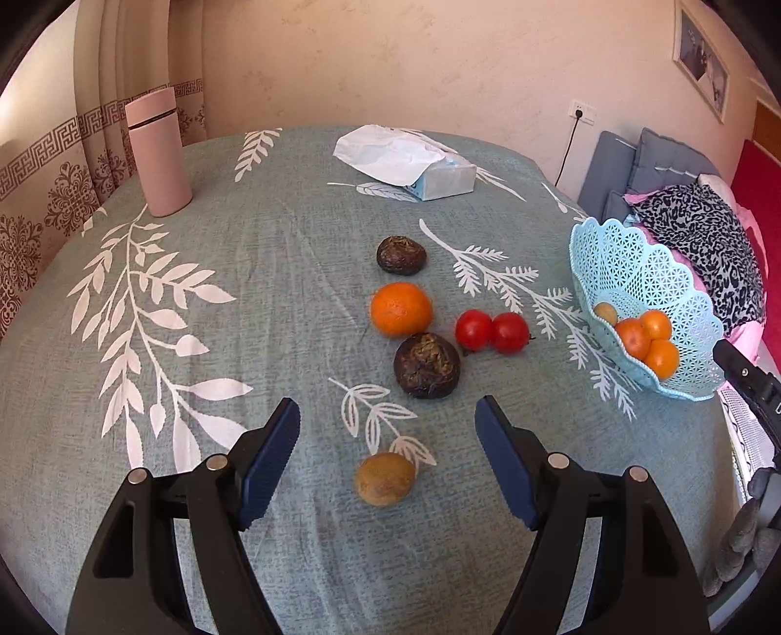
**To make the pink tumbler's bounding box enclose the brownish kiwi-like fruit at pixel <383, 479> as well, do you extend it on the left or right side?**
right

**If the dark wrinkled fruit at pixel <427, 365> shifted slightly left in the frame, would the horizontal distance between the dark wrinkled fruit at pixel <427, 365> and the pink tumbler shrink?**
yes

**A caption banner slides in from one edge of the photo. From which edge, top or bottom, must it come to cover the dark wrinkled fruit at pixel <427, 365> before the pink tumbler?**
bottom

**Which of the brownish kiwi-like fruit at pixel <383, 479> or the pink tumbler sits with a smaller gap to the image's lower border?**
the brownish kiwi-like fruit

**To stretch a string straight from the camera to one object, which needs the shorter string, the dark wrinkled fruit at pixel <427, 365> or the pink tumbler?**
the dark wrinkled fruit

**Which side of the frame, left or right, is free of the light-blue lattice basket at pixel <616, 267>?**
left

